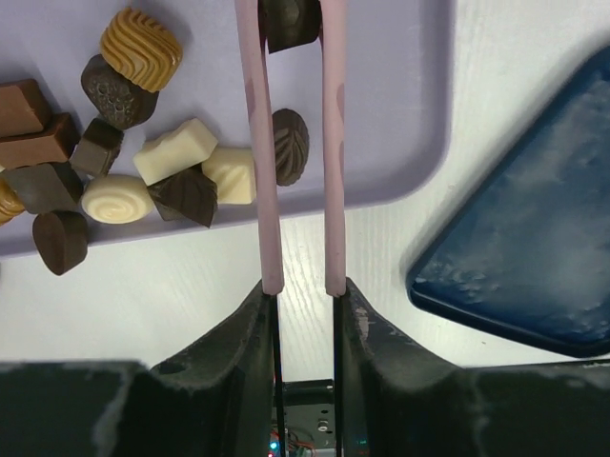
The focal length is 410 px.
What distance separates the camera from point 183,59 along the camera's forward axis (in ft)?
0.593

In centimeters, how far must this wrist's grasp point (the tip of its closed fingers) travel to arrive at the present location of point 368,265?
12.0

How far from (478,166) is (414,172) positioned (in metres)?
0.036

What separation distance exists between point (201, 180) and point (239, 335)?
0.115 m

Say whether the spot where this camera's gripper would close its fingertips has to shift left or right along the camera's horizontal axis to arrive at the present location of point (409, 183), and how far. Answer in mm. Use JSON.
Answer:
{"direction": "right", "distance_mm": 54}

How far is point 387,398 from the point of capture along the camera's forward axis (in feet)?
0.172

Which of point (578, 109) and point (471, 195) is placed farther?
point (471, 195)

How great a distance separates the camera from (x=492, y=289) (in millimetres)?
274

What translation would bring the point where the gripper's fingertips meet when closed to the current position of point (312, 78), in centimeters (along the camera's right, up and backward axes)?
(0.3, 8.7, -3.7)

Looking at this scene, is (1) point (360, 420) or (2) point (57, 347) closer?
(1) point (360, 420)

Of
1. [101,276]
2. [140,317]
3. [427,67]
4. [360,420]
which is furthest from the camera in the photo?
[140,317]

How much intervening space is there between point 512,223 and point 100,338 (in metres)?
0.301

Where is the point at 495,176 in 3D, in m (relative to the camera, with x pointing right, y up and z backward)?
(0.100, 0.027, -0.214)

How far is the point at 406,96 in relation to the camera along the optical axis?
19.1 centimetres

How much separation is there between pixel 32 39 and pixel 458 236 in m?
0.235

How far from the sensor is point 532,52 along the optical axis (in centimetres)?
18.0

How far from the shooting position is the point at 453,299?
11.08 inches

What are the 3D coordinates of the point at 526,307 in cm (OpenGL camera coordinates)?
(15.6, -5.5, -28.5)

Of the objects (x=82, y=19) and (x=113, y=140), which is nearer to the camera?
(x=82, y=19)

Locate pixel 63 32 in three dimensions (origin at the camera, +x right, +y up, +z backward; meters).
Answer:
(-0.102, 0.083, -0.174)

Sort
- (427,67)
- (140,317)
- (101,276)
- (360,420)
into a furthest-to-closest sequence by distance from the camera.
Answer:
(140,317), (101,276), (427,67), (360,420)

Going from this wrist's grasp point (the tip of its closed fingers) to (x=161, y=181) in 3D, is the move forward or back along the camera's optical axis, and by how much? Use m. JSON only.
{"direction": "forward", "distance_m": 0.046}

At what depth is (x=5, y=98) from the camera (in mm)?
177

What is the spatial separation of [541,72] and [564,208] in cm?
8.5

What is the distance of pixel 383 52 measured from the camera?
17.9cm

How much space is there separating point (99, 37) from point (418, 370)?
0.184m

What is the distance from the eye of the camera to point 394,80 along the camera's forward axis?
0.187 metres
